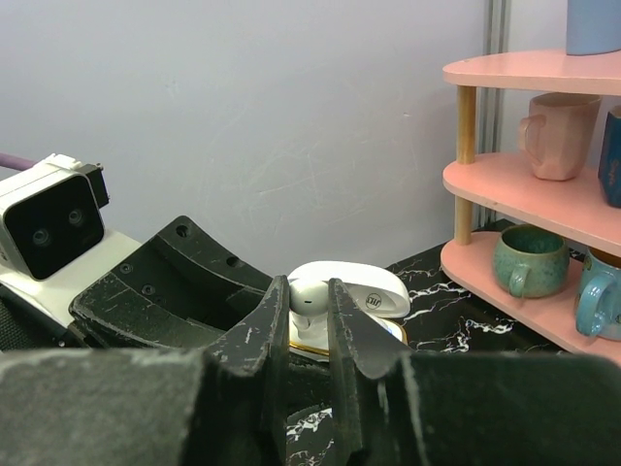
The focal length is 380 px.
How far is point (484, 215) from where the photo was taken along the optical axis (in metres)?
0.865

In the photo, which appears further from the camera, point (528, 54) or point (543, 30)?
point (543, 30)

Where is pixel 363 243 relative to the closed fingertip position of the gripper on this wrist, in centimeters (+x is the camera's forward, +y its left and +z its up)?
(63.1, -10.2, 0.7)

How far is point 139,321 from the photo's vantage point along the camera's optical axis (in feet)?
0.529

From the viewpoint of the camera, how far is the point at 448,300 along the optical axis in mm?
654

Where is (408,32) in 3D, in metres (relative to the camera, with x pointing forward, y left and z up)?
(0.641, -0.161, 0.348)

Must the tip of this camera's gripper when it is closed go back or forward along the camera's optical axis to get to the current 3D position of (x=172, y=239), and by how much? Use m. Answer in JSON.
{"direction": "forward", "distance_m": 0.045}

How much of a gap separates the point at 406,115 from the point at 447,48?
13.7cm

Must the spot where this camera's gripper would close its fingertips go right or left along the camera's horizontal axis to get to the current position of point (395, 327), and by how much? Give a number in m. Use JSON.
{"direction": "right", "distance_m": 0.033}

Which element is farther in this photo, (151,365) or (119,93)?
(119,93)

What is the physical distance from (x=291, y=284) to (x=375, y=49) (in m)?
0.594

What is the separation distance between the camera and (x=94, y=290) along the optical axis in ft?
0.532

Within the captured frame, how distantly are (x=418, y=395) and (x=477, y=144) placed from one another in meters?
0.860

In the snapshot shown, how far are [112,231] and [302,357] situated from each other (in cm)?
13.4

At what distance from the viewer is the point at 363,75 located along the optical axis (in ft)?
2.098

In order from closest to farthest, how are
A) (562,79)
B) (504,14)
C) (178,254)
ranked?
(178,254), (562,79), (504,14)

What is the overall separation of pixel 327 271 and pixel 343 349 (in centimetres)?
7.3

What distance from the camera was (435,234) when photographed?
0.847 meters

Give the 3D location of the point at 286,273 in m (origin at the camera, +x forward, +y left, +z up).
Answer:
(0.735, 0.053, -0.070)

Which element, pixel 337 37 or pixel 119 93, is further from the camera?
pixel 337 37

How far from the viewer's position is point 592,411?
1.19 inches

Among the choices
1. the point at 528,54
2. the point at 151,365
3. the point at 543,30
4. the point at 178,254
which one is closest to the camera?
the point at 151,365

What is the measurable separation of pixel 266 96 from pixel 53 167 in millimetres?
455

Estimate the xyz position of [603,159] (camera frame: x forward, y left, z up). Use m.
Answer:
(0.454, -0.349, 0.094)

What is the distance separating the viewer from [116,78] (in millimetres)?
508

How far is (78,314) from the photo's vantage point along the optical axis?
15.7cm

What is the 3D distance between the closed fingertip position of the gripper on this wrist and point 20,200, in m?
0.125
